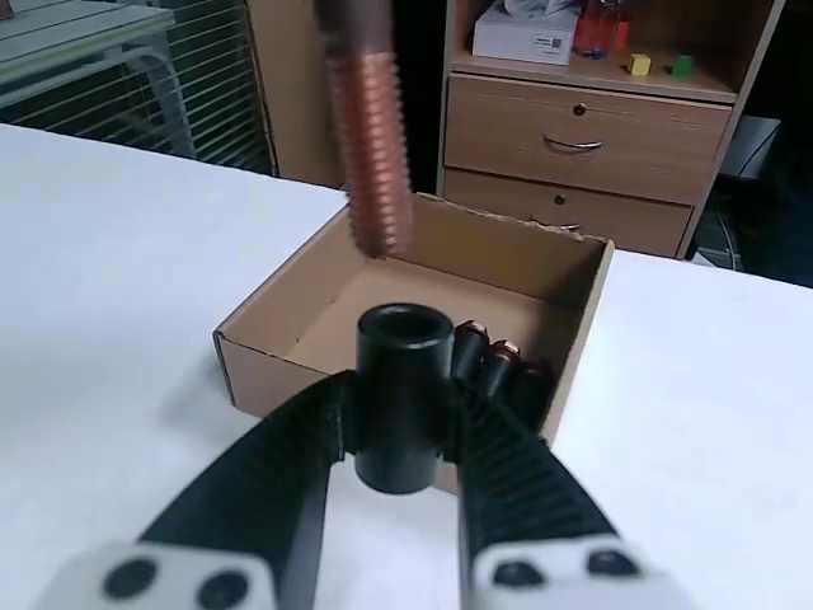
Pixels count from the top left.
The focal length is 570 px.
How wide is the black sleeve, for grasping purposes, in millimetres? 20 millimetres
What depth would a depth sensor at the camera report for the black sleeve, in millimetres? 119 millimetres
how long is the thing, the black sleeve
(in millimetres) 44 millimetres
